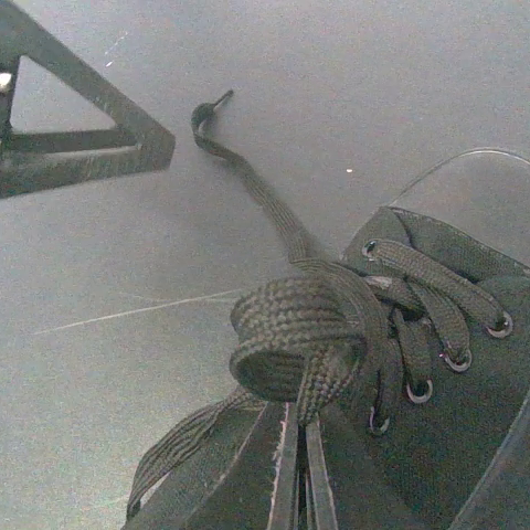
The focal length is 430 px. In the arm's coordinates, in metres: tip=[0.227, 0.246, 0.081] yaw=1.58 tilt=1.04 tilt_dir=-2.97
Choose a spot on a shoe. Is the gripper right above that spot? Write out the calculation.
Shoe: pixel (400, 372)
Where the gripper would land: (301, 416)
Gap right in the picture ≈ 0.021 m
Gap up in the picture ≈ 0.016 m
Picture right, in the arm's axes = (cos(yaw), sin(yaw)) = (cos(1.58), sin(1.58)) = (-0.009, 1.000)
Picture up, in the arm's axes = (-sin(yaw), cos(yaw)) = (-1.000, -0.009)
Move = gap right * picture right + gap up * picture up = 0.021 * (-0.009, 1.000) + 0.016 * (-1.000, -0.009) = (-0.016, 0.021) m
New position = tip + move = (0.227, 0.246) + (-0.016, 0.021) = (0.211, 0.267) m
Distance to move = sqrt((-0.016)^2 + 0.021^2) = 0.026 m
Lined up (within 0.02 m)? 0.026 >= 0.02, so no
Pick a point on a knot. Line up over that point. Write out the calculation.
Knot: pixel (299, 352)
Where the gripper would land: (301, 416)
Gap right in the picture ≈ 0.003 m
Gap up in the picture ≈ 0.009 m
Picture right, in the arm's axes = (cos(yaw), sin(yaw)) = (cos(1.58), sin(1.58)) = (-0.009, 1.000)
Picture up, in the arm's axes = (-sin(yaw), cos(yaw)) = (-1.000, -0.009)
Move = gap right * picture right + gap up * picture up = 0.003 * (-0.009, 1.000) + 0.009 * (-1.000, -0.009) = (-0.009, 0.003) m
New position = tip + move = (0.227, 0.246) + (-0.009, 0.003) = (0.218, 0.249) m
Distance to move = sqrt((-0.009)^2 + 0.003^2) = 0.009 m
Lined up before moving (within 0.02 m)? 0.009 < 0.02, so yes
